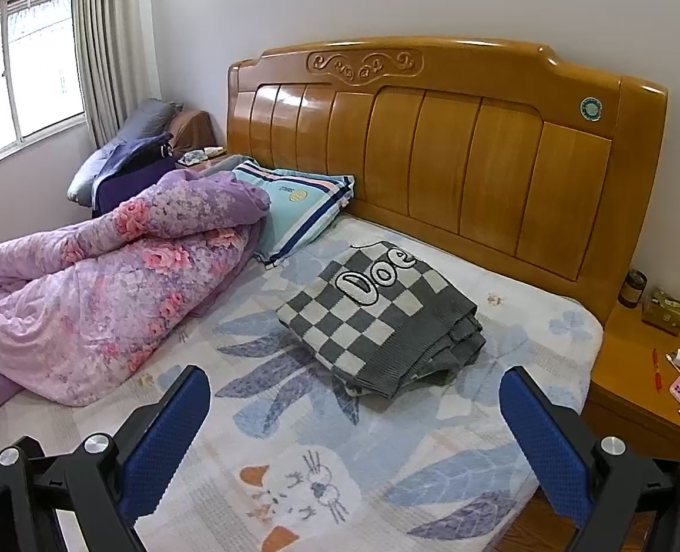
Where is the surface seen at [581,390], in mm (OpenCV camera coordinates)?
(475, 231, 574)

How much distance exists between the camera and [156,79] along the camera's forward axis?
2.480m

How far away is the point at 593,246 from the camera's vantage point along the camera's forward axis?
0.666 m

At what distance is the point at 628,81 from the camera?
1.595 ft

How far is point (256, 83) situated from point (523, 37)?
1123 mm

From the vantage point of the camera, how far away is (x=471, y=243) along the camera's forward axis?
910 mm

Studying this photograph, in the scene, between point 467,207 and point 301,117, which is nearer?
point 467,207

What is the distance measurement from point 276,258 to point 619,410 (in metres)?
0.972

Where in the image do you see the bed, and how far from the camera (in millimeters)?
[410,502], 464 millimeters

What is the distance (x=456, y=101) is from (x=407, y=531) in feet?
3.038

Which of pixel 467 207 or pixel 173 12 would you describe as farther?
pixel 173 12

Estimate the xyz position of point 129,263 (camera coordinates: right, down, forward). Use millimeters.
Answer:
(-522, -27, 787)

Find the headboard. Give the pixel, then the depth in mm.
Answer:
(445, 162), 880 mm

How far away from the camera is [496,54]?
681 mm

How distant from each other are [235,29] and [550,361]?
6.331 feet

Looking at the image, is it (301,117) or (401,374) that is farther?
(301,117)

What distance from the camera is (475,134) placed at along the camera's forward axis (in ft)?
2.624

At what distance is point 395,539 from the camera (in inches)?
16.35

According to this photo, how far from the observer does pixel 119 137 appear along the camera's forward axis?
6.963ft
